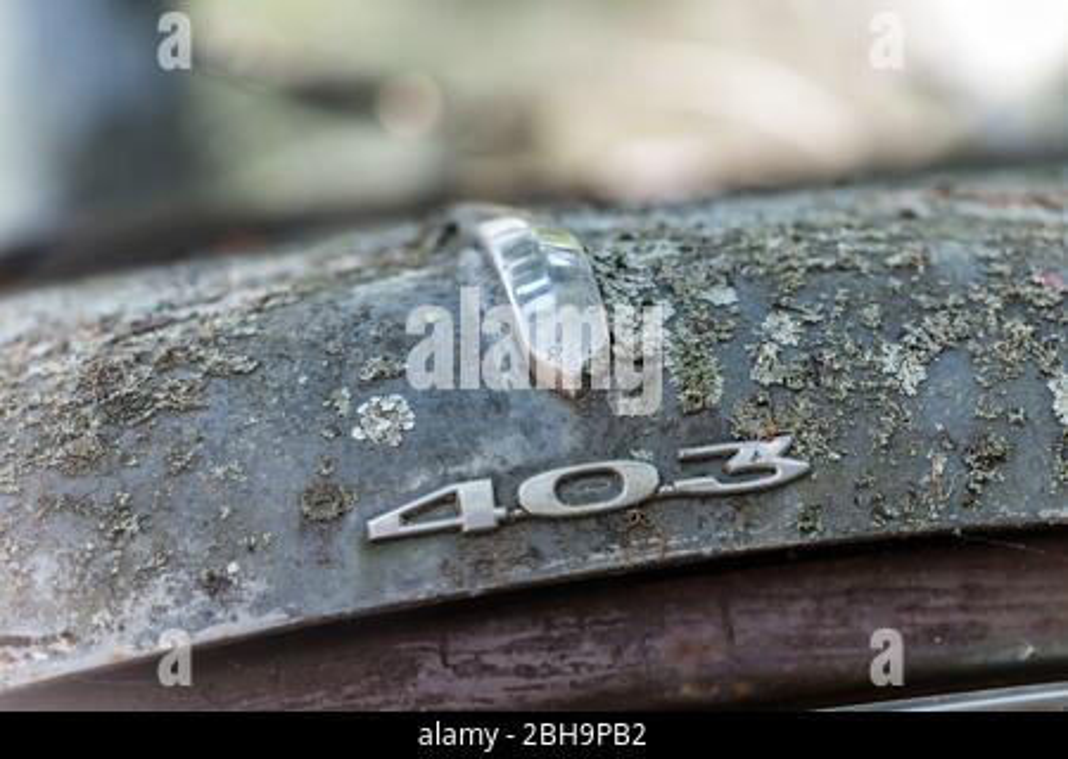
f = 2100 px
[INFO] length of the chrome badge at pixel (630, 489): 120 millimetres
[INFO] the chrome badge at pixel (630, 489) distance to camera: 578 millimetres
